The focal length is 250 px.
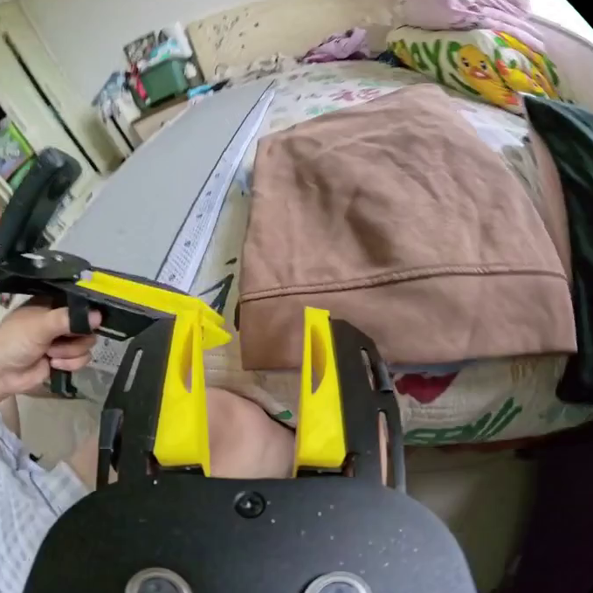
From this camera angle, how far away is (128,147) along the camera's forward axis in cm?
153.2

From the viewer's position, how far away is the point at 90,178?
66.50 inches

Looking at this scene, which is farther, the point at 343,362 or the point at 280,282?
the point at 280,282

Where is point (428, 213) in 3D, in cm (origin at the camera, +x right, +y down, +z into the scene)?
(11.7, -7.2, 19.8)

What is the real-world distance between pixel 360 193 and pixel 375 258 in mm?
74

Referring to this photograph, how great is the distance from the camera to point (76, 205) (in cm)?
159.6

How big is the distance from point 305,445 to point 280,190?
0.26 meters

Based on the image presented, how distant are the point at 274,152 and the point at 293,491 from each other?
367mm

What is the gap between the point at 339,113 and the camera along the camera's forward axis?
31.9 centimetres

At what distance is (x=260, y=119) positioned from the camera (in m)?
0.58

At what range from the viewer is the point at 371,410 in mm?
73

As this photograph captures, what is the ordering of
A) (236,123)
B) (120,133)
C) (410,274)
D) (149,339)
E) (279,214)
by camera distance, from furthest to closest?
(120,133), (236,123), (279,214), (410,274), (149,339)

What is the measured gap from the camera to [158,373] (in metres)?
0.07

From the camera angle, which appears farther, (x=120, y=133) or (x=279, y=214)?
(x=120, y=133)

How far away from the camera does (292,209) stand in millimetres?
246

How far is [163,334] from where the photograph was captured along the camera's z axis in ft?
0.29

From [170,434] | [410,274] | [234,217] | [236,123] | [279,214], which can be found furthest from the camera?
[236,123]

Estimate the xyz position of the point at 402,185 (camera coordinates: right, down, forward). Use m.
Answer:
(0.103, -0.106, 0.218)

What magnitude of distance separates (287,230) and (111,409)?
205 millimetres

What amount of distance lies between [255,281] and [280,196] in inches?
4.36

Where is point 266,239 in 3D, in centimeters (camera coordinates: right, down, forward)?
(-2.7, -5.4, 23.1)

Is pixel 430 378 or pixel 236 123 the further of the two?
pixel 236 123

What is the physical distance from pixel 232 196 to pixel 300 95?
0.64m
